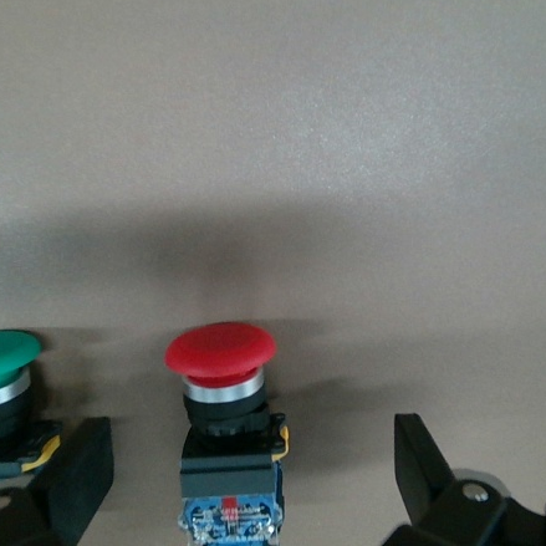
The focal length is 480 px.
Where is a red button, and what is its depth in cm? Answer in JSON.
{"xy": [223, 353], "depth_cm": 16.6}
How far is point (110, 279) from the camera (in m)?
0.187
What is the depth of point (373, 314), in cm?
18.9
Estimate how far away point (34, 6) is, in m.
0.174
